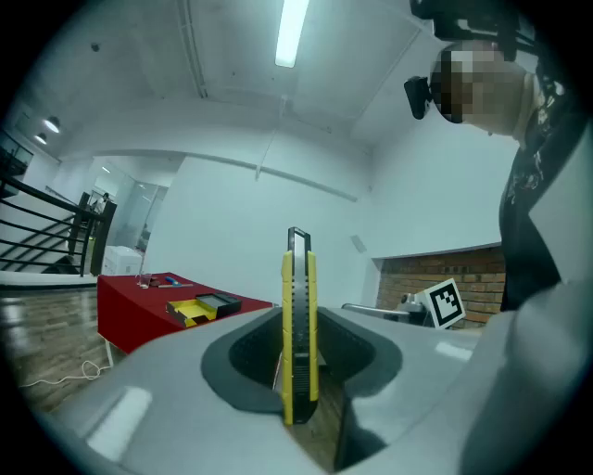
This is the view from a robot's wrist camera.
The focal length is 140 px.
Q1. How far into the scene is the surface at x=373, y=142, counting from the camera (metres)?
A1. Relative to the camera, the surface at x=373, y=142 sits at a depth of 1.75 meters.

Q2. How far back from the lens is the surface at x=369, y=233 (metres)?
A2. The distance between the lens and the surface at x=369, y=233 is 1.57 meters.

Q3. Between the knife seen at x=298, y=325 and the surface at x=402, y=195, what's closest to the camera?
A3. In this photo, of the knife seen at x=298, y=325 and the surface at x=402, y=195, the one closer to the camera is the knife seen at x=298, y=325.

